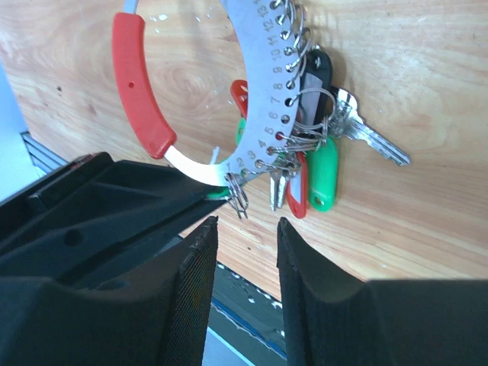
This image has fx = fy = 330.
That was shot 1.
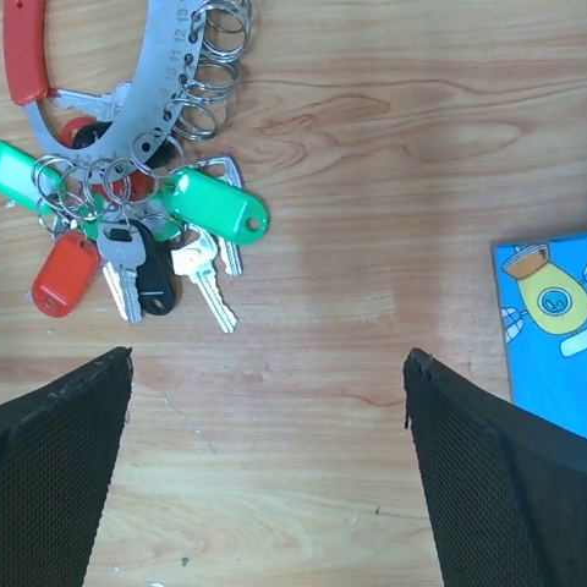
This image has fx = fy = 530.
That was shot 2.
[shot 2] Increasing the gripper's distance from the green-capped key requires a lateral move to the right.
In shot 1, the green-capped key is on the right.
